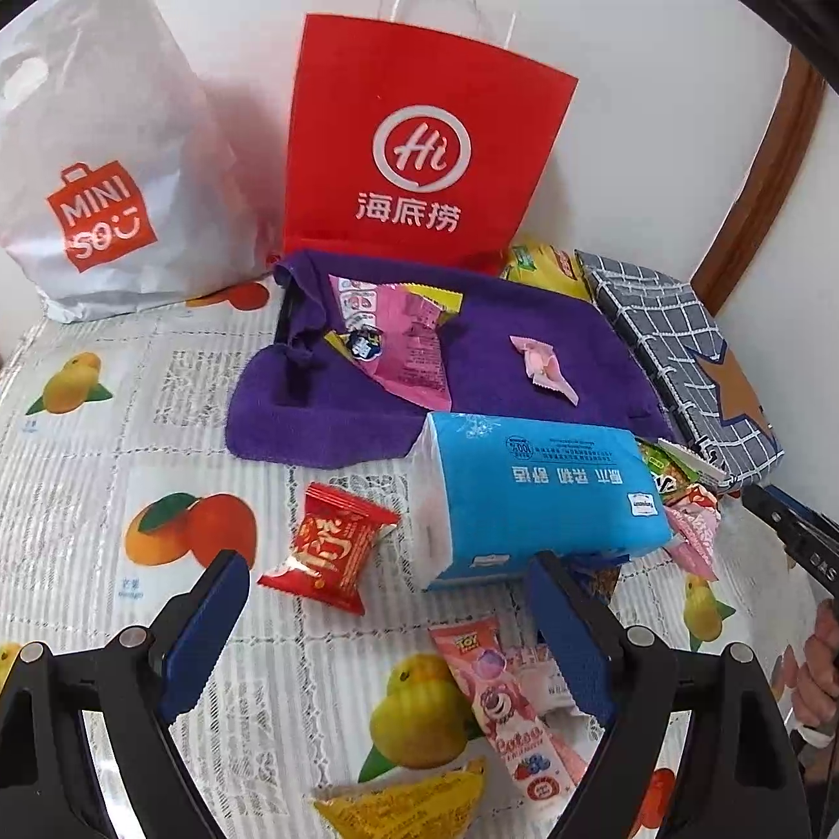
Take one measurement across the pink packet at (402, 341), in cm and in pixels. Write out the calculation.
True size ~ 6.6 cm
Edges: (347, 346), (438, 338)
Apparent size = sqrt((438 - 347)**2 + (346 - 338)**2) = 91 px
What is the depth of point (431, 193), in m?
0.303
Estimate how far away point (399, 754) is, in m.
0.154
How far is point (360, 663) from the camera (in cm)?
18.4
